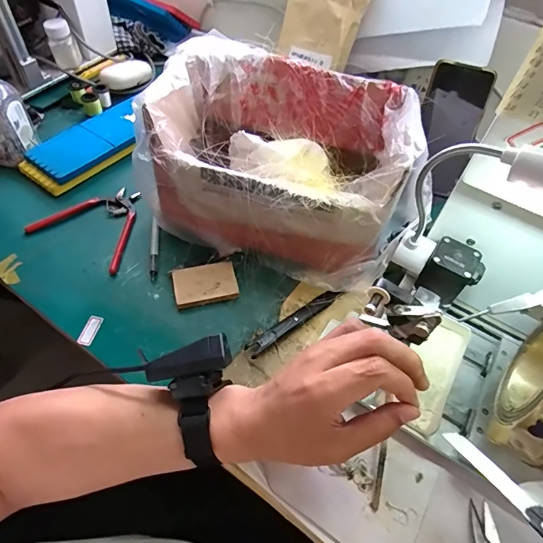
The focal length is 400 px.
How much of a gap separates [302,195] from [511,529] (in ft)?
1.168

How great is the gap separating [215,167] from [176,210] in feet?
0.259

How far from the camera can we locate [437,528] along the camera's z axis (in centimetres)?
34.5

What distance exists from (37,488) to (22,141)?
0.440 m

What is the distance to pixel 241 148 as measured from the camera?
0.510m

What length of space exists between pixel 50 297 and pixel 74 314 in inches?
1.52

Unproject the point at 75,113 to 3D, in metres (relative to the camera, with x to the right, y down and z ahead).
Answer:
(-0.323, -0.261, 0.660)

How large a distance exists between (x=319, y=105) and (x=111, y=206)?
30.0cm

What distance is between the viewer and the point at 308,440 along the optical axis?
0.967 feet

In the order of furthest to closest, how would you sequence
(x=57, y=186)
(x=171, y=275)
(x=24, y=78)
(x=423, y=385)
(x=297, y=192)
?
(x=24, y=78), (x=57, y=186), (x=171, y=275), (x=297, y=192), (x=423, y=385)

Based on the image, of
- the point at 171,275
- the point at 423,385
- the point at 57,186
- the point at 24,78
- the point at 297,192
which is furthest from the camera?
the point at 24,78

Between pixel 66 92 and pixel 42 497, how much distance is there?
604 mm

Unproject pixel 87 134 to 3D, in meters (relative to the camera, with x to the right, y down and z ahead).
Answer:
(-0.271, -0.201, 0.588)

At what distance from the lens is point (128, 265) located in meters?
0.486

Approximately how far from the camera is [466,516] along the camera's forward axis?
353 mm

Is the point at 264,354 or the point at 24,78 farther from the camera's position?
the point at 24,78

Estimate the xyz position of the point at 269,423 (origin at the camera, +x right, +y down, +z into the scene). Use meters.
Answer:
(-0.002, 0.116, 0.305)

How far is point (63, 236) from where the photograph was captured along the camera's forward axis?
1.666 ft

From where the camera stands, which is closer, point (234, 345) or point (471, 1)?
point (234, 345)

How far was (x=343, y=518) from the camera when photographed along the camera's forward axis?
351 mm

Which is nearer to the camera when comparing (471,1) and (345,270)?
(345,270)

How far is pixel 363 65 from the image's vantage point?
625mm

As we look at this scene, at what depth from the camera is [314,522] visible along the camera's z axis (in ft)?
1.148
